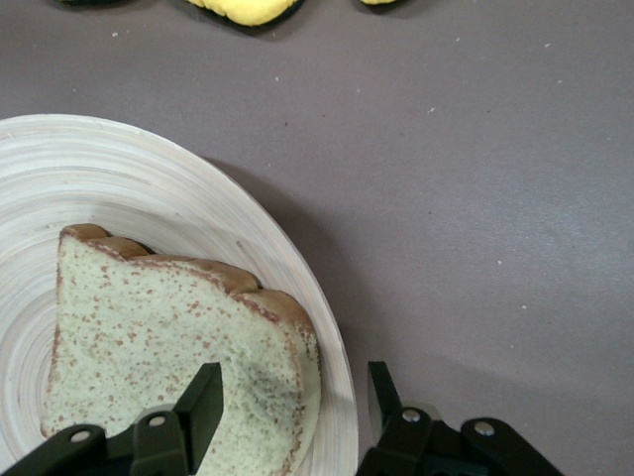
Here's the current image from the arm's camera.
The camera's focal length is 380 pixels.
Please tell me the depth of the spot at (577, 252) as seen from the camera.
around 18.9 cm
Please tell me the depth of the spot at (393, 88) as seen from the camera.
around 20.1 cm
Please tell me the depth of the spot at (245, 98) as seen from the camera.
around 21.3 cm
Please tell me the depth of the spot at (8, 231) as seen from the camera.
around 19.3 cm
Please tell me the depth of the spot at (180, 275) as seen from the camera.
around 16.4 cm
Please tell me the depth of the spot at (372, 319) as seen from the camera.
around 20.5 cm
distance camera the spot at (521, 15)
around 19.1 cm
